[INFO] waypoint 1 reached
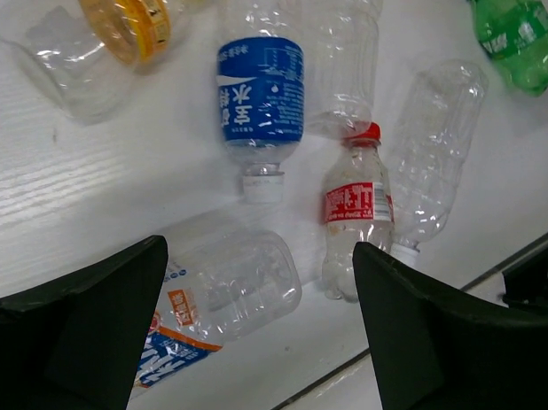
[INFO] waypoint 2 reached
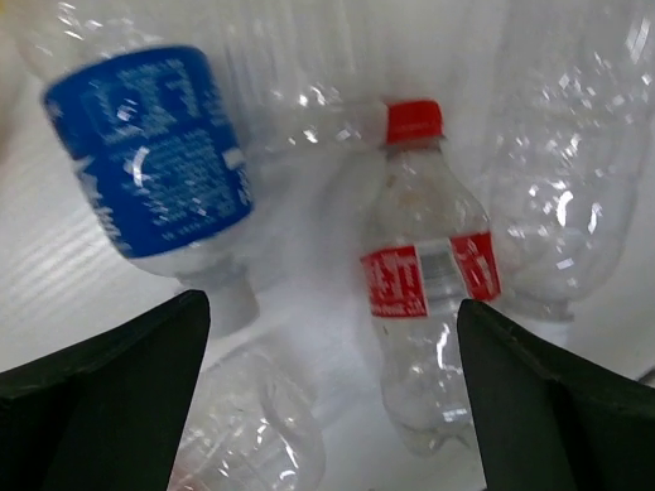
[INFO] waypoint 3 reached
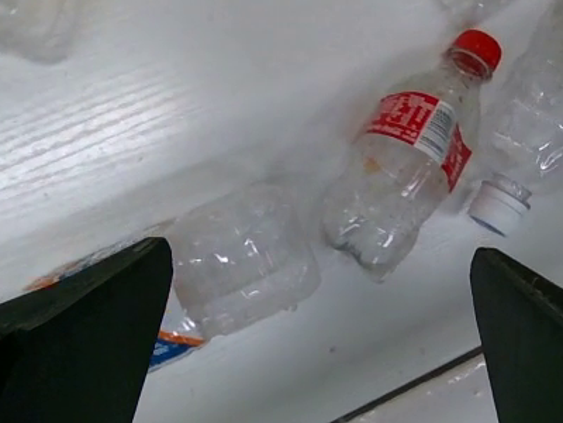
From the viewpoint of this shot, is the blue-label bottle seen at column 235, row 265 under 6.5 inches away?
no
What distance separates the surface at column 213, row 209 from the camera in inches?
12.5
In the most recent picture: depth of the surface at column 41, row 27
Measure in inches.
12.0
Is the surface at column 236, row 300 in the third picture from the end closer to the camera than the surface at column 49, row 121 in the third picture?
yes
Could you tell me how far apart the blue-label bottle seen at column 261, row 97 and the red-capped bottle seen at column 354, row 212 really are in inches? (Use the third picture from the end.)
4.6
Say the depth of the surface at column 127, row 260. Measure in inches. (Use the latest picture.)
5.0
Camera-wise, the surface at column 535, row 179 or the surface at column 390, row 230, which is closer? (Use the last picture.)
surface at column 390, row 230
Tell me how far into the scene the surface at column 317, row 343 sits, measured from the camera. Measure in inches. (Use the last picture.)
14.0
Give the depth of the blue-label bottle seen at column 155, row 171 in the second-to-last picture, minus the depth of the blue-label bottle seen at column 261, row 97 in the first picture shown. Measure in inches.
-2.1
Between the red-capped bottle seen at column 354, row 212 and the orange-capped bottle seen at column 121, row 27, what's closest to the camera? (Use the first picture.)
orange-capped bottle
